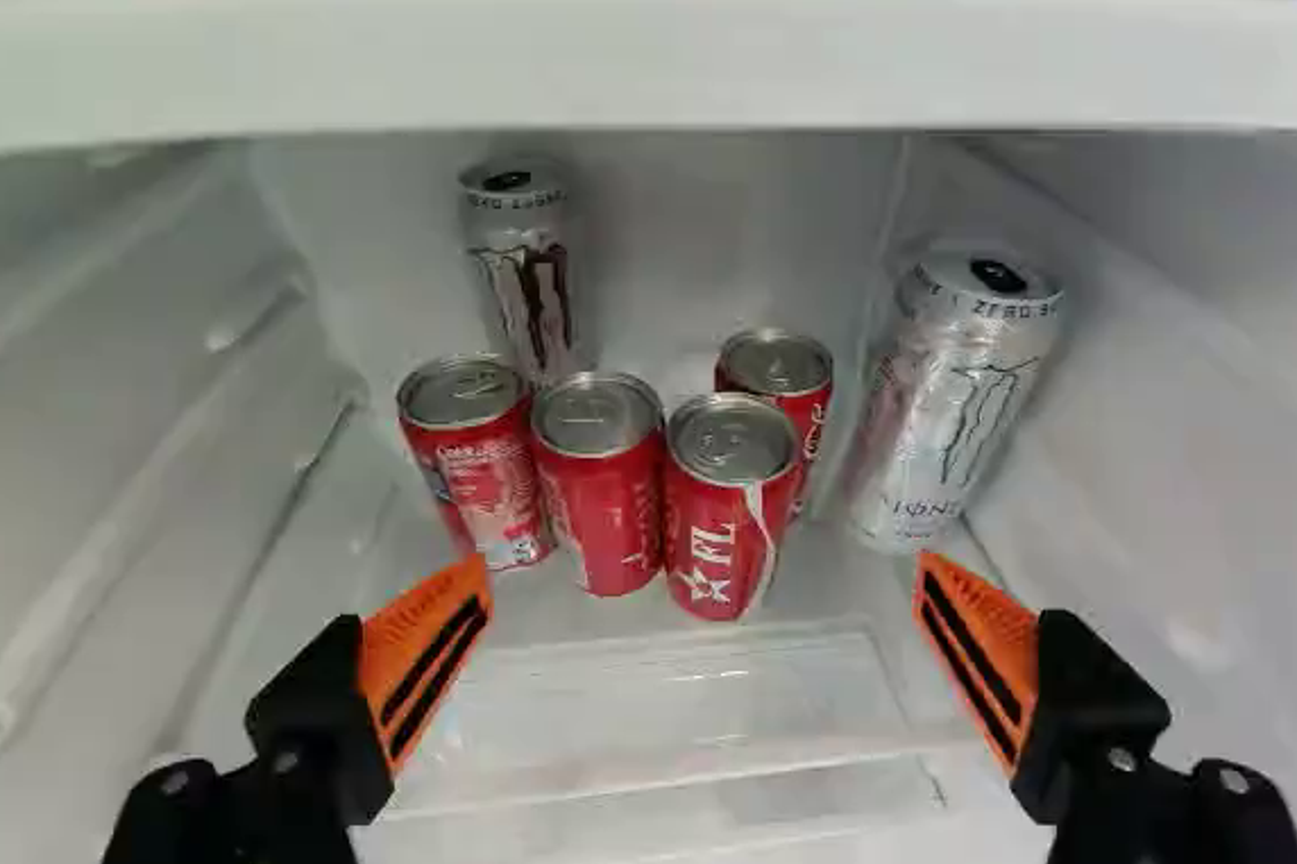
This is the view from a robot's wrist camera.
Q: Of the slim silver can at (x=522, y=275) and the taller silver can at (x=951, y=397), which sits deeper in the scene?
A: The slim silver can lies farther out.
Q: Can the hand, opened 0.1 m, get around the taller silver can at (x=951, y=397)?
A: yes
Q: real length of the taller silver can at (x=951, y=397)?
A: It's about 0.152 m long.
